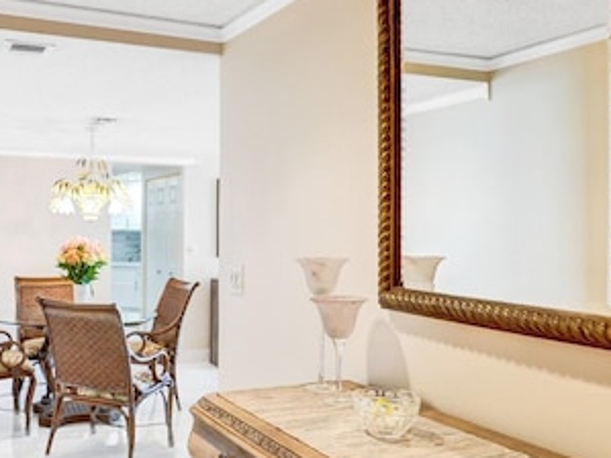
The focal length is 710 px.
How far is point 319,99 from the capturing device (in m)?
2.36

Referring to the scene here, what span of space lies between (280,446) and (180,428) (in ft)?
12.2

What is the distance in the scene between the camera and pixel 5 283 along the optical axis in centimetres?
676

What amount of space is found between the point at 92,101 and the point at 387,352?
2.88 meters

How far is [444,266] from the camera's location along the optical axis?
183 centimetres

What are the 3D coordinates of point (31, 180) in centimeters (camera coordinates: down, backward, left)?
(-48, -690, 274)

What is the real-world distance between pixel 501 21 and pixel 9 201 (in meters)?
6.09

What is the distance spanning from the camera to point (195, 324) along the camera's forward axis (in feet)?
25.0

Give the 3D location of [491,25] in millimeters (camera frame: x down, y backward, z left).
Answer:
(-485, -1760, -439)

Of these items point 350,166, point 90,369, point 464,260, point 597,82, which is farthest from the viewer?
point 90,369

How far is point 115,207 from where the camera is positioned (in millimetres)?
6136

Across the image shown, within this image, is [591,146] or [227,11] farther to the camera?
[227,11]

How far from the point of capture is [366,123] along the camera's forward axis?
7.00 feet

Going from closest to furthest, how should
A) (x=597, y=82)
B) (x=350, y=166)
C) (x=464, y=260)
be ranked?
(x=597, y=82), (x=464, y=260), (x=350, y=166)

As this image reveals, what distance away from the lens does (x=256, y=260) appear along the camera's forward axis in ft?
9.06

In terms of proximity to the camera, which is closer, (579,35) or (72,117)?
(579,35)

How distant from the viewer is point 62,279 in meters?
6.13

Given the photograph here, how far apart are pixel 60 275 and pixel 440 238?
5752 mm

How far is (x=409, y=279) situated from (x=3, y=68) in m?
2.41

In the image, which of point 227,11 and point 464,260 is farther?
point 227,11

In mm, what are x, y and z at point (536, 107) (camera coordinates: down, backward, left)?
(-266, -1624, -503)

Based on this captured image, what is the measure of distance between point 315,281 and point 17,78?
7.63 ft

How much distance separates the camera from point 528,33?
1.67 meters
